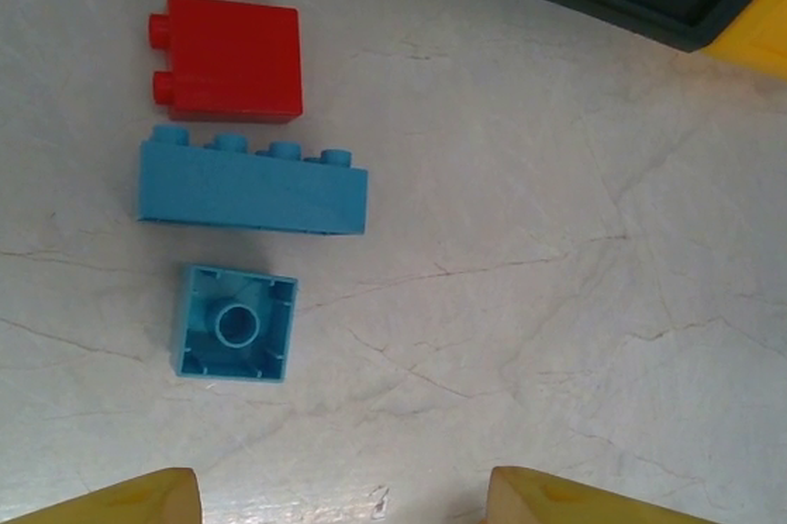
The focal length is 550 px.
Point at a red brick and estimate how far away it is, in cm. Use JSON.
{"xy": [230, 61], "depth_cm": 15.9}
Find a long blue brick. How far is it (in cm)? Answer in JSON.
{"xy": [251, 189], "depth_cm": 14.9}
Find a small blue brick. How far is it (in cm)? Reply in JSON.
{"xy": [235, 321], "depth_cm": 17.0}
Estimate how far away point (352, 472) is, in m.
0.203
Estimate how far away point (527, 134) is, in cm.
22.3
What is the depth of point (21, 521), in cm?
7.1
